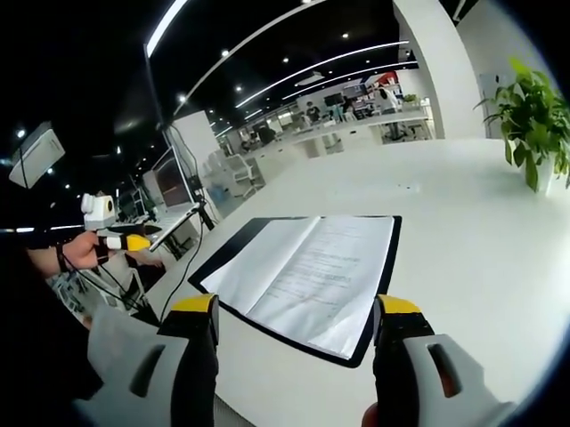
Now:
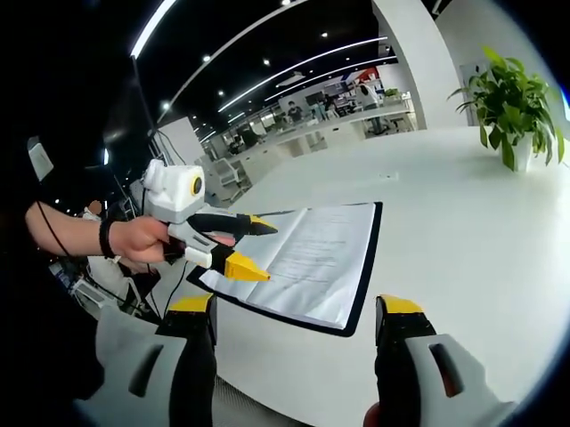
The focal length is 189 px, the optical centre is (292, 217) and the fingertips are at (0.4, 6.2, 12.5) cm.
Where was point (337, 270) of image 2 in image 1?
[348, 293]
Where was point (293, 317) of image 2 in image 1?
[296, 340]
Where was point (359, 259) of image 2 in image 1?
[373, 281]
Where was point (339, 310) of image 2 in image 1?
[346, 340]
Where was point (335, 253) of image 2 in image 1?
[347, 272]
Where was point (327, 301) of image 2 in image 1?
[334, 328]
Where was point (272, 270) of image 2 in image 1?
[278, 285]
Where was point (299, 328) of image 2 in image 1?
[302, 353]
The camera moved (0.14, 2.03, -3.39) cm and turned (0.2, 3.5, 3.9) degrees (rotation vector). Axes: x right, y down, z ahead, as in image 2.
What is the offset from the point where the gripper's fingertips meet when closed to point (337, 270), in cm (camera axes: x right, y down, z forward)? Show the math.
Match in image 1: (348, 293)
Lens distortion: too large to triangulate
Depth ≈ 29.1 cm
Right of the camera ≈ 7.4 cm
Down from the camera ≈ 8.7 cm
From the fingertips = (right, down, depth) - fingertips = (7.4, 8.7, 29.1) - (0.4, 6.2, 12.5) = (7.0, 2.5, 16.6) cm
If I closed now, would that point be between the fingertips? no
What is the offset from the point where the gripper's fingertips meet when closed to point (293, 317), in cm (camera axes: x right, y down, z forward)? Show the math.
Match in image 1: (296, 340)
Lens distortion: too large to triangulate
Depth ≈ 25.3 cm
Right of the camera ≈ 0.2 cm
Down from the camera ≈ 14.9 cm
From the fingertips = (right, down, depth) - fingertips = (0.2, 14.9, 25.3) - (0.4, 6.2, 12.5) = (-0.2, 8.7, 12.8) cm
If I closed now, would that point be between the fingertips? no
